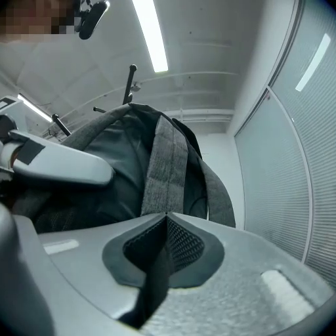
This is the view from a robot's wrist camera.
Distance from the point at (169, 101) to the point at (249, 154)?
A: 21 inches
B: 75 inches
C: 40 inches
B: 75 inches
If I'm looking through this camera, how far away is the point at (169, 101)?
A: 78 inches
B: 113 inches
A: 78 inches
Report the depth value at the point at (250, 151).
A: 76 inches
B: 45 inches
B: 45 inches
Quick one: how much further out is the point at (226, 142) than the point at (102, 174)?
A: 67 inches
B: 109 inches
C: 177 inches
A: 67 inches
